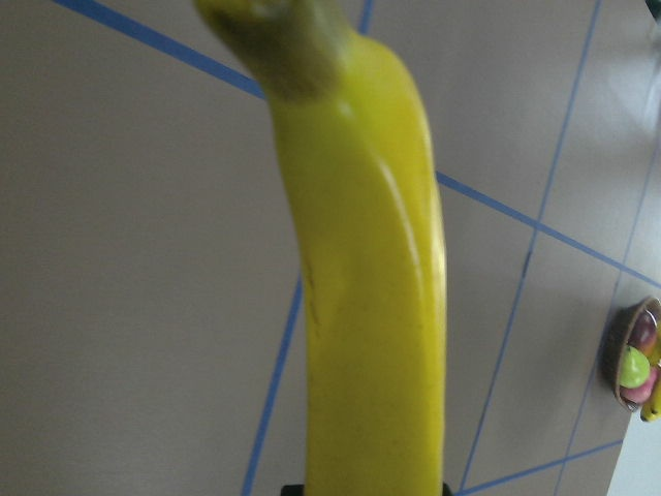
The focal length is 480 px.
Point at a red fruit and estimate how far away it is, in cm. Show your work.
Location: (643, 338)
Edges: (639, 350), (652, 315)
Size in the image = sqrt((652 - 639)^2 + (350 - 315)^2) = 37 px
True size: about 7.0 cm
Depth = focal length * true size / size in the image = 480 * 7.0 / 37 = 90.8 cm
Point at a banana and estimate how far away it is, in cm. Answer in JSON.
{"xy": [345, 105], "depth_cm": 11.2}
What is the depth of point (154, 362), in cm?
32.9
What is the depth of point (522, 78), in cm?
52.0
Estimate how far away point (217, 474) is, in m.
0.384
